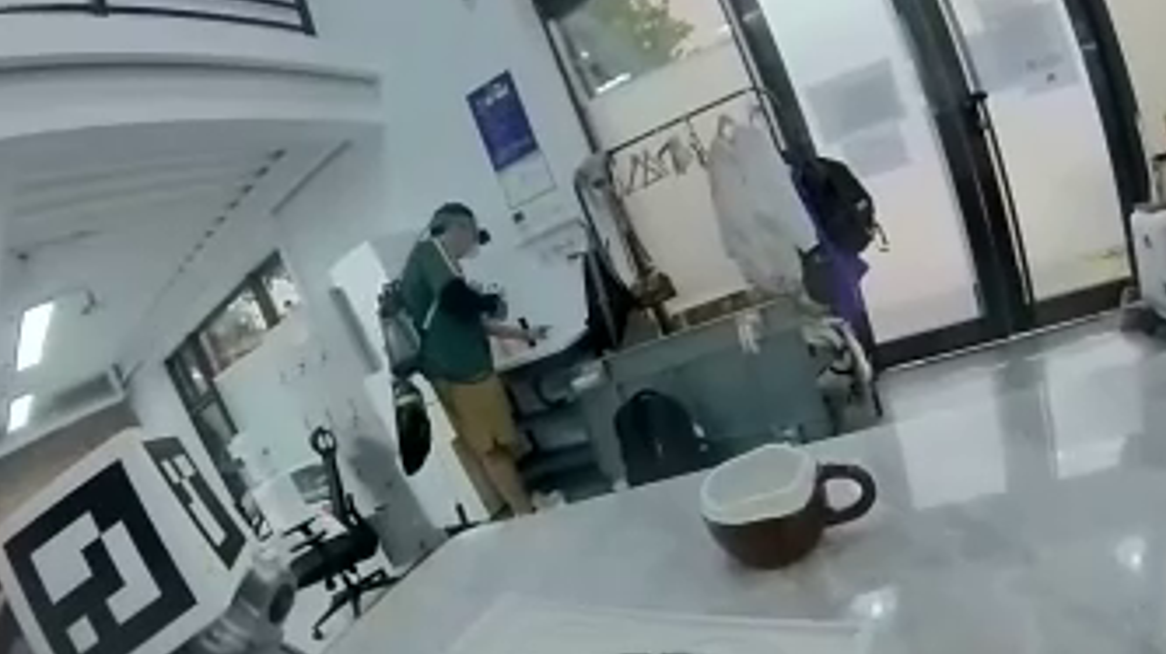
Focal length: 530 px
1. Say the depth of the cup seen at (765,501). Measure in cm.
37.6 centimetres
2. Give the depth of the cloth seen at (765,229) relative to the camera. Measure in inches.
87.4 inches
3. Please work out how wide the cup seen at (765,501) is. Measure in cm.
11.8 centimetres
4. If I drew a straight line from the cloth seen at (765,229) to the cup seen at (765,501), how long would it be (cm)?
204.4 centimetres
